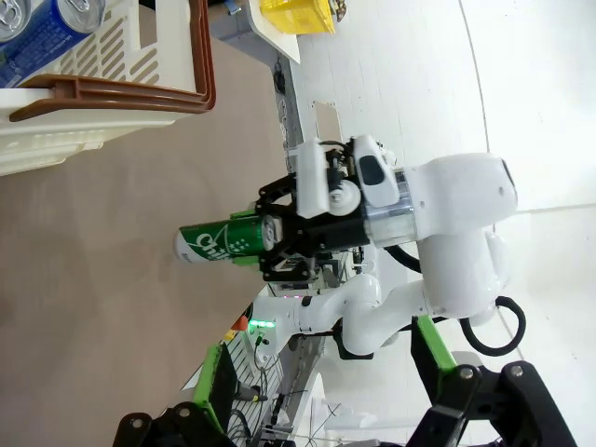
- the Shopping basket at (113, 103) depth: 13.4 cm
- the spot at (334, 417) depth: 109.2 cm
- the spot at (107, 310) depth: 34.7 cm
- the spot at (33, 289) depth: 24.9 cm
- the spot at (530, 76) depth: 343.0 cm
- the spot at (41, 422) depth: 22.4 cm
